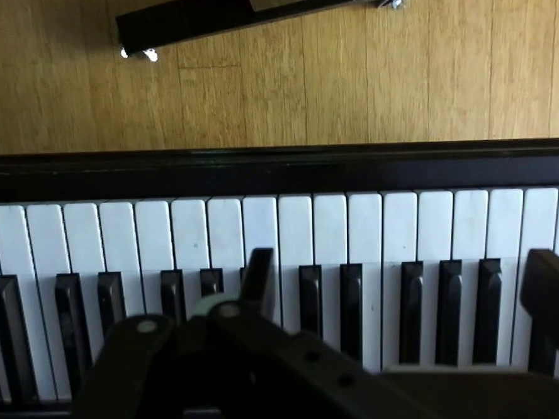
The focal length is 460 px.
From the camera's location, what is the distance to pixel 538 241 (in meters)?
0.30

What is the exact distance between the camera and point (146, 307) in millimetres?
327

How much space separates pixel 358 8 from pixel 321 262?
828 mm

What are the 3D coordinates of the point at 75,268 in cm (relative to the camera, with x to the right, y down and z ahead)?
(-13.8, 4.1, 32.3)

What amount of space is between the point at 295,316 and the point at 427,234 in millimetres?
108

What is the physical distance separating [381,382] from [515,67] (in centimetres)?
109.0

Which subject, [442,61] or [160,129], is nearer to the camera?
[442,61]

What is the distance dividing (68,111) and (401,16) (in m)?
0.76

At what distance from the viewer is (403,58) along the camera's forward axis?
1.00 m

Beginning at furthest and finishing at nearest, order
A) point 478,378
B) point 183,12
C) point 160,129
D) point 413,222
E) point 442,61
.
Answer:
point 160,129
point 442,61
point 183,12
point 413,222
point 478,378

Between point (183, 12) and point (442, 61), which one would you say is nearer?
point (183, 12)

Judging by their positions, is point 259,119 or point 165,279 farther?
point 259,119

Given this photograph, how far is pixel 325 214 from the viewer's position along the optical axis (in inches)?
12.07

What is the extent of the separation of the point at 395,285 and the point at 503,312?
7.9cm

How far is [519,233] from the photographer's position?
30.2 cm

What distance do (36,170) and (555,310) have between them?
0.32 metres

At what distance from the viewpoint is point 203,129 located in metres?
1.05

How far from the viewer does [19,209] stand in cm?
31.7

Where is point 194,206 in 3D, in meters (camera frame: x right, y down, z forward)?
(-0.056, -0.002, 0.310)

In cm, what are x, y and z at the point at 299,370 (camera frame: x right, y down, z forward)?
(0.4, 3.0, 8.7)

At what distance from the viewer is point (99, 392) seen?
0.09 m

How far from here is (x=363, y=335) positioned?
1.057 feet

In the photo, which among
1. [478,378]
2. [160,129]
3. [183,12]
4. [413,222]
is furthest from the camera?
[160,129]
